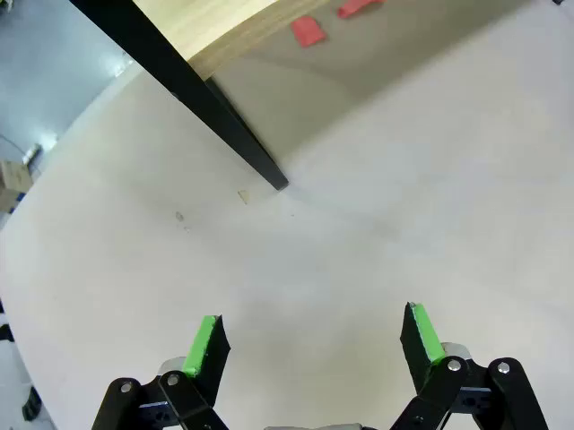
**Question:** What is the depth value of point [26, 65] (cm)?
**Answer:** ~128.2 cm

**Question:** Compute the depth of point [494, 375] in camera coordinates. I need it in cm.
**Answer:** ~7.9 cm

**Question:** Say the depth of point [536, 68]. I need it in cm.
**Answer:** ~22.5 cm

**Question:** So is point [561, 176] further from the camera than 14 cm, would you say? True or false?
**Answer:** true

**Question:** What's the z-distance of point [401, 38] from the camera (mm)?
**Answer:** ~256 mm

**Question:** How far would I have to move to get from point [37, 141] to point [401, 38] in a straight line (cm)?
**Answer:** ~210.1 cm

